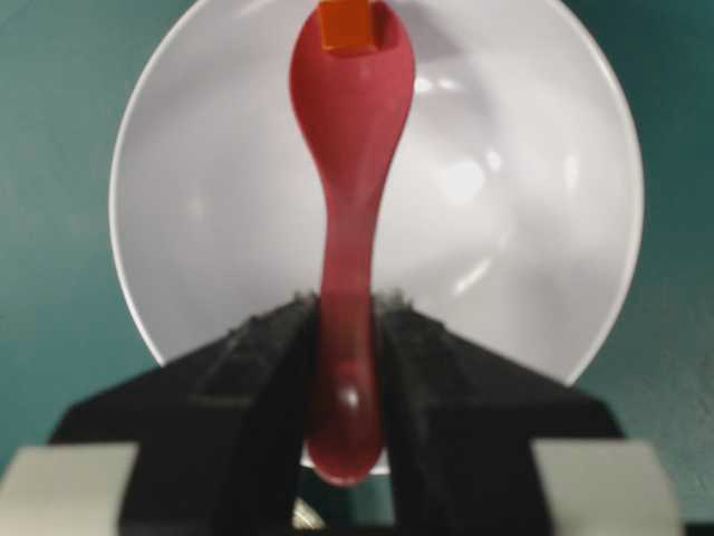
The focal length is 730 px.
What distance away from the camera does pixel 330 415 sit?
15.4 cm

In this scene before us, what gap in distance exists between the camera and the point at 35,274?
31.0 cm

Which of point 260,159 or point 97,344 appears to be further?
point 97,344

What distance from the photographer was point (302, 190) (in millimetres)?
268

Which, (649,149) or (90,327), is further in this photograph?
(90,327)

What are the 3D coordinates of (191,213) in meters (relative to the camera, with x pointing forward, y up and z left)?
(0.252, 0.022, 0.056)

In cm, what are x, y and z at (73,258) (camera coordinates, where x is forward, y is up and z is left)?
(30.5, 0.8, 11.8)

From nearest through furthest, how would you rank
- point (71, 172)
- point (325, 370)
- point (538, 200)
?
1. point (325, 370)
2. point (538, 200)
3. point (71, 172)

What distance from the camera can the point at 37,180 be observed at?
303mm

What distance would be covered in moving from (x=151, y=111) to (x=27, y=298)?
13.0 centimetres

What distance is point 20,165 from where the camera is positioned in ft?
0.996

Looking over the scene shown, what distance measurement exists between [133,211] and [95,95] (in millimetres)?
85

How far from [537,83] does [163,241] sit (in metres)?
0.130

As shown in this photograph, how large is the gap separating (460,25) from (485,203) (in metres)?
0.061

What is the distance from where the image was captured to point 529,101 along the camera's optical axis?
0.226m

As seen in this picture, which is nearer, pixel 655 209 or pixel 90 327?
pixel 655 209

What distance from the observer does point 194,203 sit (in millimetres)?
253

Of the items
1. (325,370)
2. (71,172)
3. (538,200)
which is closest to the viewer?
(325,370)

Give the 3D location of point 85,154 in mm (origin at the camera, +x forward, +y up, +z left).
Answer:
(297, 51, 109)

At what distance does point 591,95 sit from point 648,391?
0.382ft

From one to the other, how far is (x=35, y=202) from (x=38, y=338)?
5.9 centimetres

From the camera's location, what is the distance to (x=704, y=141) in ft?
0.808

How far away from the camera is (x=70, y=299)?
308 mm
